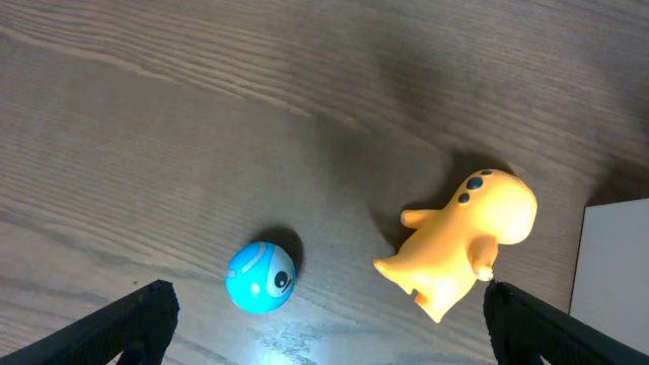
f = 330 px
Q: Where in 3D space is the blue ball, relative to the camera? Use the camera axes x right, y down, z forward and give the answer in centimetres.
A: (-5.3, 7.5, 26.0)
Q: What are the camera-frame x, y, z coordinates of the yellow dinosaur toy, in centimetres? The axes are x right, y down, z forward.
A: (9.2, 5.9, 25.6)
